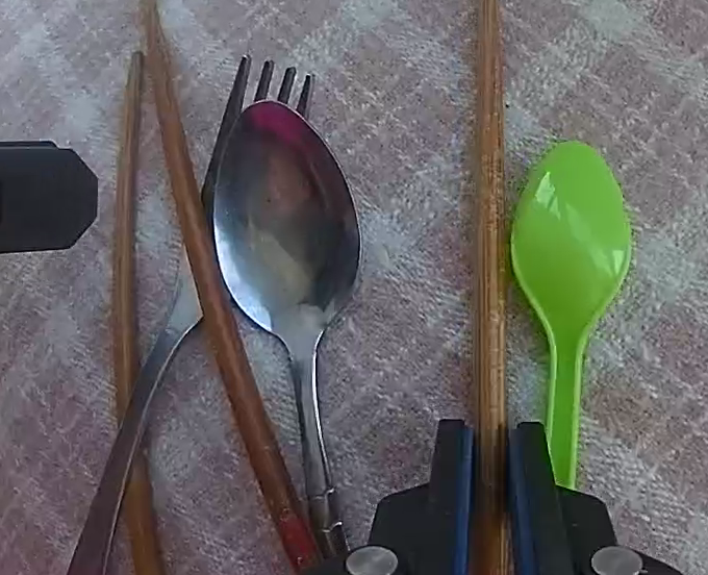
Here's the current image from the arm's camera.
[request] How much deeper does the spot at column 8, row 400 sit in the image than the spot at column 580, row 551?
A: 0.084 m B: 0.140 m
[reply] A
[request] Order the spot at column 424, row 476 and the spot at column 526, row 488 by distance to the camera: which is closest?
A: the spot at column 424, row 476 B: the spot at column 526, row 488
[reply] B
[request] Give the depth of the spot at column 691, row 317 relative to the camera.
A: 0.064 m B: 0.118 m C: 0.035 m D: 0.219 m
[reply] B
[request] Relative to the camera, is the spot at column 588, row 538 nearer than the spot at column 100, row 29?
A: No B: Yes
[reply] B
